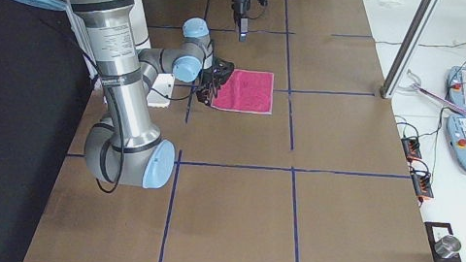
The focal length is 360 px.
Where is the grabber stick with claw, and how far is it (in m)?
(418, 87), 1.628 m
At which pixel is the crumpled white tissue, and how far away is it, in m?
(392, 0), 2.032 m
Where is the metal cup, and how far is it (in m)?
(447, 246), 1.086 m
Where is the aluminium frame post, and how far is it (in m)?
(417, 32), 1.193 m
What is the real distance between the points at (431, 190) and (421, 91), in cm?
56.8
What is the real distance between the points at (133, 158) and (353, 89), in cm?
104.6
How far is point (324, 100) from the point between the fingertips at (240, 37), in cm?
43.4
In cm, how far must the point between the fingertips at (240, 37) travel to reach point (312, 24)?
47.3
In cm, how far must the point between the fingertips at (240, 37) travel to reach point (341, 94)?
47.6
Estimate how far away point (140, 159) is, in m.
0.805
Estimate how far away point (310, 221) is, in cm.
112.5
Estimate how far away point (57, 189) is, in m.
1.189
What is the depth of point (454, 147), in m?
1.400
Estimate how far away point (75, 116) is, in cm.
151.3
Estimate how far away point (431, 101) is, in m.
1.574
